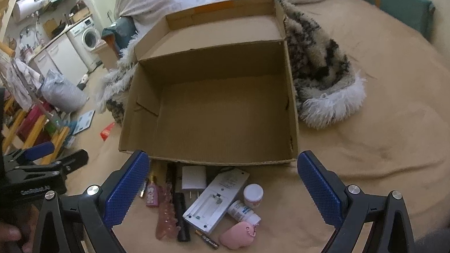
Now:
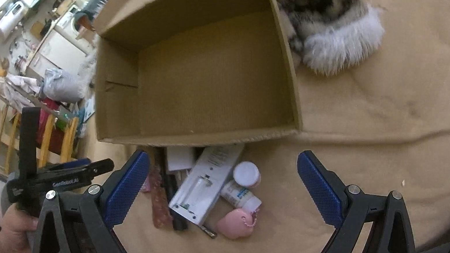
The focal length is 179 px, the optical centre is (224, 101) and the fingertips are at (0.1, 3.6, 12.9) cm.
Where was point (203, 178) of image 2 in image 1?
[214, 196]
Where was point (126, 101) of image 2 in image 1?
[147, 124]
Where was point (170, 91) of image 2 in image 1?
[189, 125]
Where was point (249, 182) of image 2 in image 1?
[255, 198]
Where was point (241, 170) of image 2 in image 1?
[250, 189]
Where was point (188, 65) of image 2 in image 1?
[207, 107]
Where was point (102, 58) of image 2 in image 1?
[136, 81]
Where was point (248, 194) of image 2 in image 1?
[250, 211]
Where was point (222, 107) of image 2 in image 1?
[233, 144]
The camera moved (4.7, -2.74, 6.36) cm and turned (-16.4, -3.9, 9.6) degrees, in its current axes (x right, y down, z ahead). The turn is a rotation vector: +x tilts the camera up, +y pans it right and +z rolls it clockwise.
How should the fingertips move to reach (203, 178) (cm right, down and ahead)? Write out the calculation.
Same point in image 1: (214, 196)
Lens distortion: too large to triangulate
Depth by eye ~ 20.4 cm
Right of the camera ~ -2.6 cm
Down from the camera ~ 9.4 cm
Offset = (right, down, depth) - fingertips = (-2.6, 9.4, 20.4) - (0.1, 3.6, 12.9) = (-2.7, 5.8, 7.5) cm
Is that point where the fingertips would close? no
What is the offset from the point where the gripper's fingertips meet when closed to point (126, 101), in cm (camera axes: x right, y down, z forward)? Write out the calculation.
Same point in image 1: (147, 124)
Lens distortion: too large to triangulate
Depth by eye ~ 29.3 cm
Right of the camera ~ -18.0 cm
Down from the camera ~ 0.0 cm
Offset = (right, down, depth) - fingertips = (-18.0, 0.0, 29.3) - (0.1, 3.6, 12.9) = (-18.1, -3.6, 16.4) cm
Is that point where the fingertips would close? no
